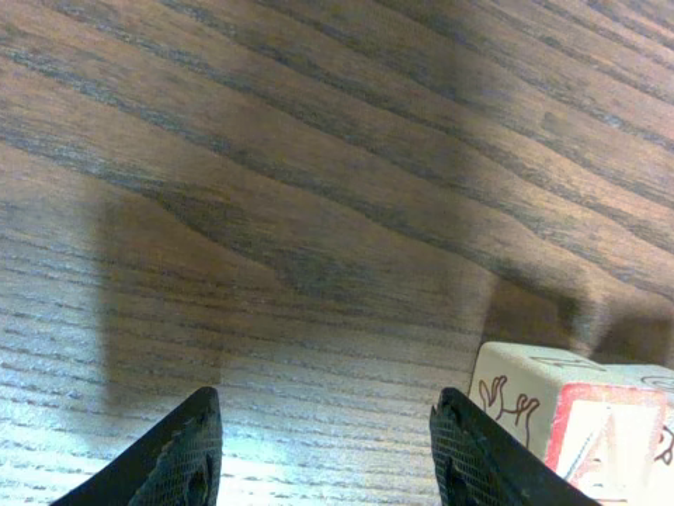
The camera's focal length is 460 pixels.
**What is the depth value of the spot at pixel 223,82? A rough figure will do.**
10 centimetres

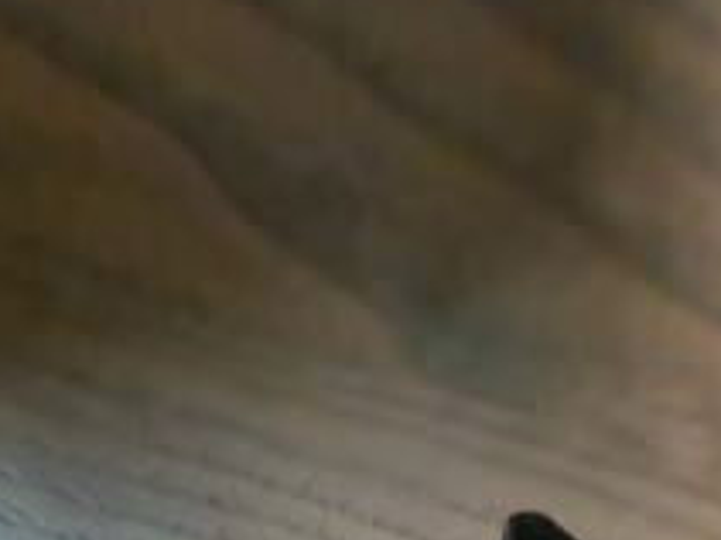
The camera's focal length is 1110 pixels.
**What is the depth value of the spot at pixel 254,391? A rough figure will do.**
12 centimetres

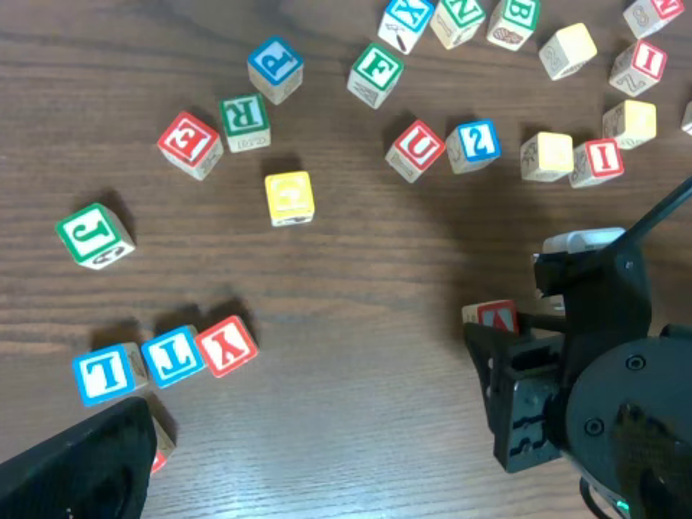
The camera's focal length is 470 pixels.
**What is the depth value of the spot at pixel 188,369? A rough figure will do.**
30 centimetres

